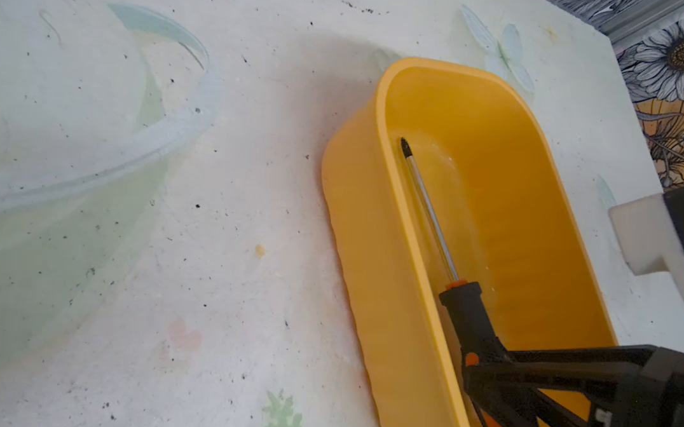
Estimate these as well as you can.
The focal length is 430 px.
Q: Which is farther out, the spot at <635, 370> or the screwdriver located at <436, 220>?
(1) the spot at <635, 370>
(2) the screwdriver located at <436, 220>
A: (2)
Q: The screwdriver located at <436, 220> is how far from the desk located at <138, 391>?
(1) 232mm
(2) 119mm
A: (1)
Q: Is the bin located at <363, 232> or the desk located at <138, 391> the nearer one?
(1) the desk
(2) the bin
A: (1)
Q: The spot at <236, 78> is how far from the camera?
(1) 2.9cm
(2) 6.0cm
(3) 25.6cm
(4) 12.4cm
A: (3)
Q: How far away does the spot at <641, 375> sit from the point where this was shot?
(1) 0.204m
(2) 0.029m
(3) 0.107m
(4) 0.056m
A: (1)
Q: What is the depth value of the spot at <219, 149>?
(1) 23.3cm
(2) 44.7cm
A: (1)
